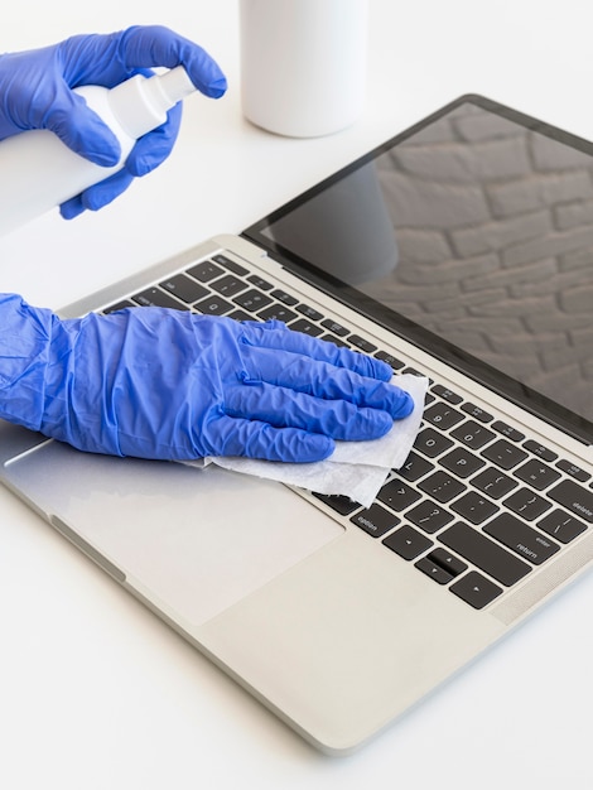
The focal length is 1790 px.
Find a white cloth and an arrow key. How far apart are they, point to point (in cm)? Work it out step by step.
White cloth: at (347, 457), depth ≈ 77.2 cm
Arrow key: at (408, 543), depth ≈ 73.4 cm
Gap across the image ≈ 4.1 cm
Depth gap = 77.2 - 73.4 = 3.8 cm
Distance = sqrt(gap across the image^2 + depth gap^2) = sqrt(4.1^2 + 3.8^2) = 5.6 cm
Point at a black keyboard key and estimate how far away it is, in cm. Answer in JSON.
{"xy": [485, 554], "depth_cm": 72.9}
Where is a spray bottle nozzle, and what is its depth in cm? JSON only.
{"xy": [148, 100], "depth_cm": 79.2}
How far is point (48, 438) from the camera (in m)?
0.790
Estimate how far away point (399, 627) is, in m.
0.704
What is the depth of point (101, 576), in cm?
74.1
